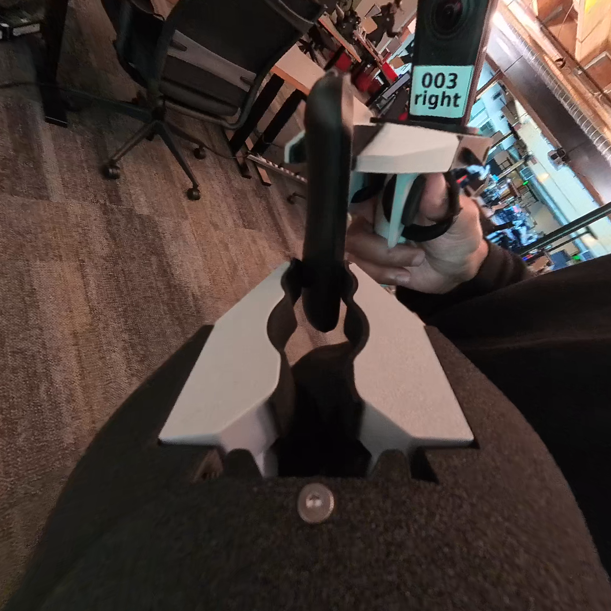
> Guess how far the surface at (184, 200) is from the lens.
Approximately 165.0 centimetres.
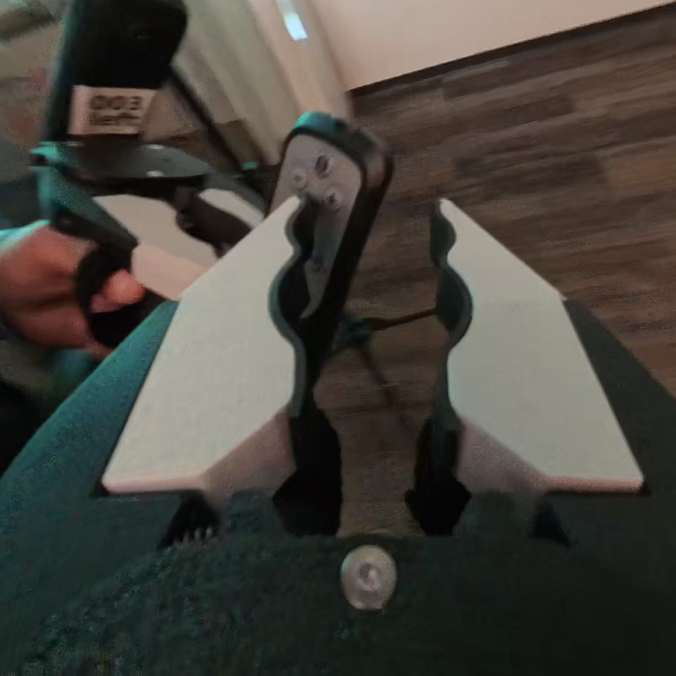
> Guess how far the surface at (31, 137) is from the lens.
Approximately 172.8 centimetres.
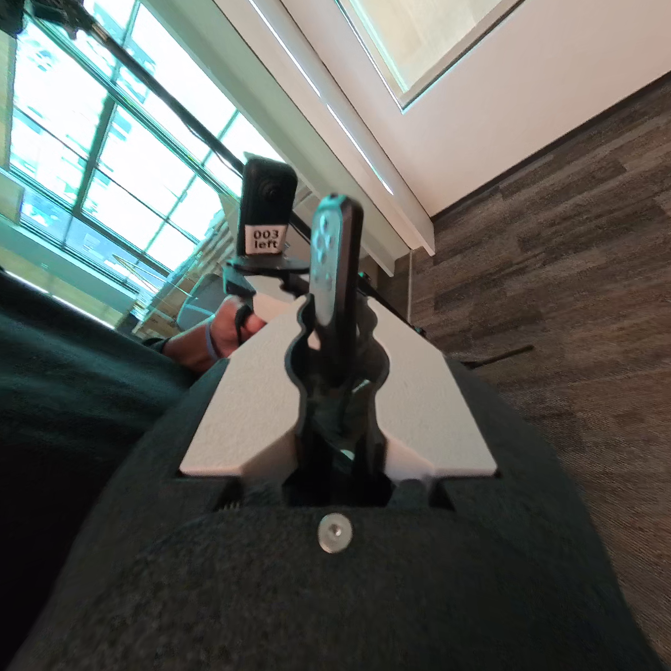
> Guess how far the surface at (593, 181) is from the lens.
Approximately 146.2 centimetres.
